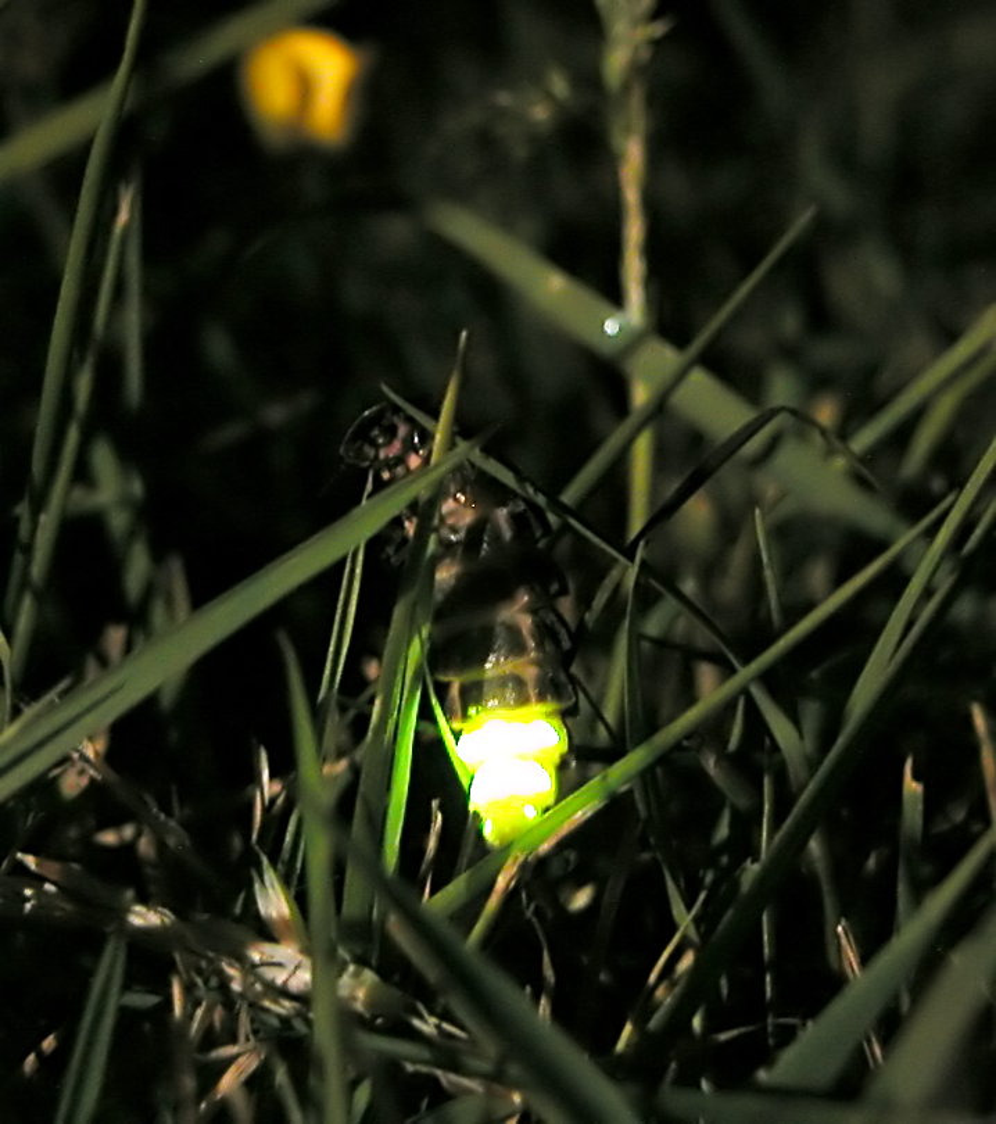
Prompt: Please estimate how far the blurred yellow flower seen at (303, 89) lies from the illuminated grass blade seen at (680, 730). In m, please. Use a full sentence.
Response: In the real scene, the blurred yellow flower seen at (303, 89) and the illuminated grass blade seen at (680, 730) are separated by 0.080 m, point to point.

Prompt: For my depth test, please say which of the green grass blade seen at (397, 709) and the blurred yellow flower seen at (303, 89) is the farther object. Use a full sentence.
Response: In this photo, of the green grass blade seen at (397, 709) and the blurred yellow flower seen at (303, 89), the more distant one is the blurred yellow flower.

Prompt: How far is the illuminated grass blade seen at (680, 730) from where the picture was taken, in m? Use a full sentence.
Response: The camera's distance to the illuminated grass blade seen at (680, 730) comes out to 0.091 m.

